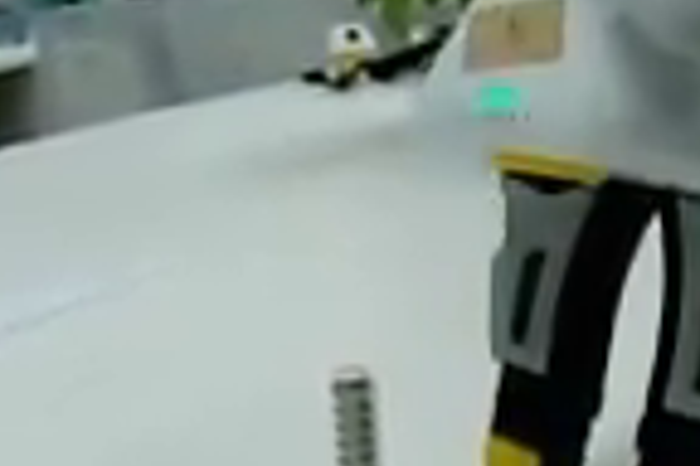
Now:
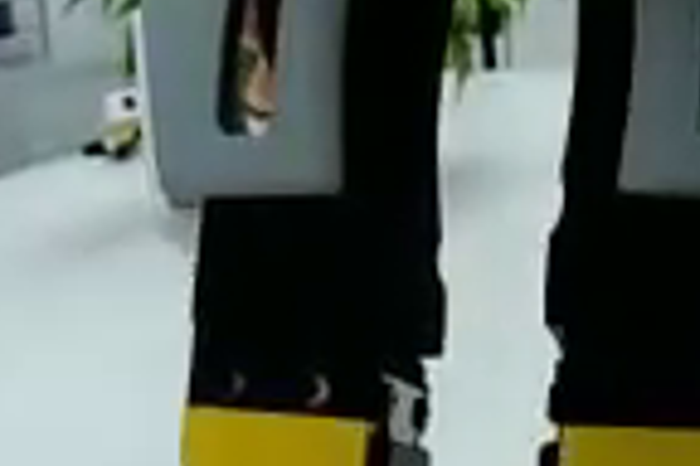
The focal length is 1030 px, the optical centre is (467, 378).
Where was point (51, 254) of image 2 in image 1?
[277, 169]
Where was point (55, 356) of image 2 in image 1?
[274, 259]
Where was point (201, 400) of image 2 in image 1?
moved
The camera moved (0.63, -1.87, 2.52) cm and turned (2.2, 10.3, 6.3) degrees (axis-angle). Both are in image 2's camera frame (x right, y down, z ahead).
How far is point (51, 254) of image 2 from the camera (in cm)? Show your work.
Same point in image 1: (277, 169)
Lens distortion: too large to triangulate
Depth ≈ 87.0 cm
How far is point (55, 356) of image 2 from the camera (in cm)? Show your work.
Same point in image 1: (274, 259)
Lens distortion: too large to triangulate
Depth ≈ 60.3 cm
